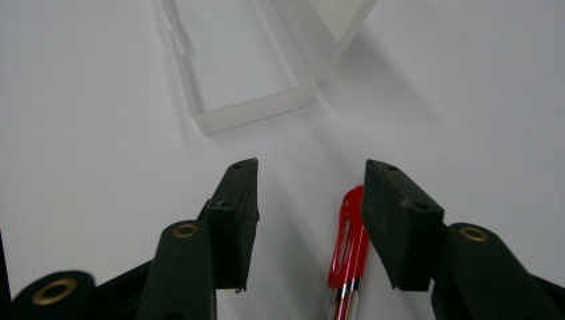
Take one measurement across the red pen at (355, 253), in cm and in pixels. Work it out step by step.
True span ≈ 1.4 cm
Endpoints: (335, 250), (366, 256)
Span in the image = sqrt((366 - 335)^2 + (256 - 250)^2) = 32 px
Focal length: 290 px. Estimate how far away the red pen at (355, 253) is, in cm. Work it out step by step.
Depth = focal length * true span / span in the image = 290 * 1.4 / 32 = 12.7 cm
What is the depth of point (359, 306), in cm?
12.8
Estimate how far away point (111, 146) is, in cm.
16.7
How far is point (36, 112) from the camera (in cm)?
17.8
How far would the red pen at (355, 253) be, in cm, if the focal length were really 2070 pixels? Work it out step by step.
Depth = focal length * true span / span in the image = 2070 * 1.4 / 32 = 90.6 cm
